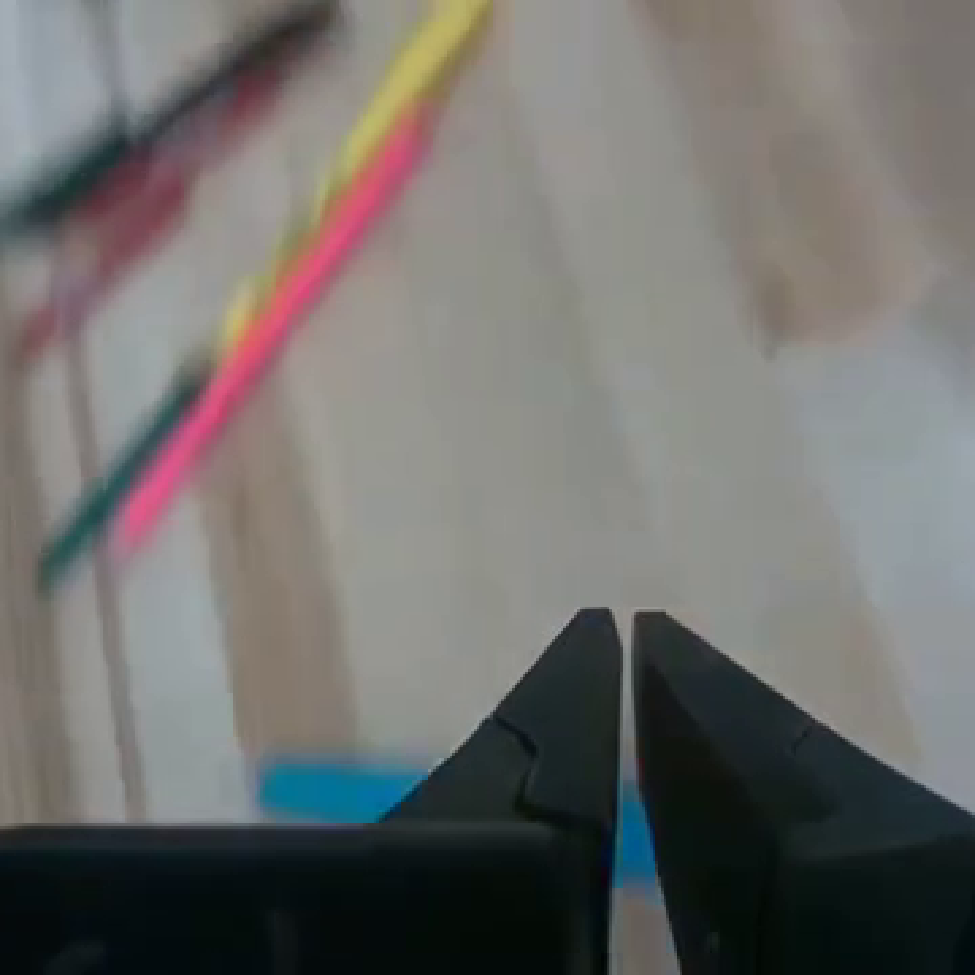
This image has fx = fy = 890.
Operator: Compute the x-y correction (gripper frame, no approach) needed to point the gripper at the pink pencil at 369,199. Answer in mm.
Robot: left 63 mm and up 46 mm
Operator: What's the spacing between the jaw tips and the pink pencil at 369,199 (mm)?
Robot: 207 mm
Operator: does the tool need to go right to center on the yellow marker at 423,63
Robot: no
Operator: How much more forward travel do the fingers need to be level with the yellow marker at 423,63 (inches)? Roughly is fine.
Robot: 8 in
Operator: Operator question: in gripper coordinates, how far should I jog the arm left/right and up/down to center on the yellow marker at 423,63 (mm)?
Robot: left 46 mm and up 85 mm
